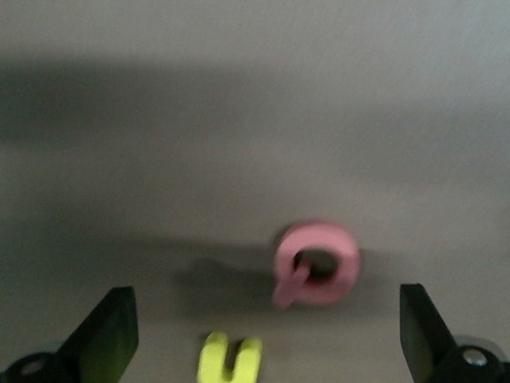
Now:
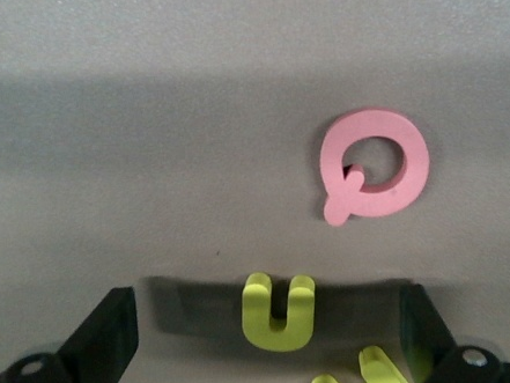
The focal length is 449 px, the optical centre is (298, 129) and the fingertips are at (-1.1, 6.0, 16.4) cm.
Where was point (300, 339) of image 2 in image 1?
out of view
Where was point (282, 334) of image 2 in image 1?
out of view
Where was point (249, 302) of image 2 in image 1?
[206, 356]
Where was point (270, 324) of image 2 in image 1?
[221, 375]
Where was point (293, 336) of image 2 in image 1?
out of view
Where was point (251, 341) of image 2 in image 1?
out of view
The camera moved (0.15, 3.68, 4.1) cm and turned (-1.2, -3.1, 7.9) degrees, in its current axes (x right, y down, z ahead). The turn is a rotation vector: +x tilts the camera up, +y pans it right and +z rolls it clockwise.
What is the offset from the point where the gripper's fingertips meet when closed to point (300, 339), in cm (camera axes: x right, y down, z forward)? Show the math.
Match in image 1: out of view, so can't triangulate
Depth ~ 14.4 cm
Right of the camera = (x - centre x) * depth / focal length = (300 - 298) * 14.4 / 449 = 0.1 cm
Down from the camera = (y - centre y) * depth / focal length = (339 - 129) * 14.4 / 449 = 6.7 cm
From the fingertips = (right, down, depth) - fingertips = (0.1, 6.7, 14.4) - (-1.1, 6.0, 16.4) = (1.2, 0.7, -2.0) cm
Would closing now pinch that exact spot? yes
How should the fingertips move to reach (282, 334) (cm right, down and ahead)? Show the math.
Match in image 1: out of view, so can't triangulate
Depth ~ 14.4 cm
Right of the camera = (x - centre x) * depth / focal length = (282 - 298) * 14.4 / 449 = -0.5 cm
Down from the camera = (y - centre y) * depth / focal length = (334 - 129) * 14.4 / 449 = 6.6 cm
From the fingertips = (right, down, depth) - fingertips = (-0.5, 6.6, 14.4) - (-1.1, 6.0, 16.4) = (0.6, 0.6, -2.0) cm
Would closing now pinch that exact spot? yes
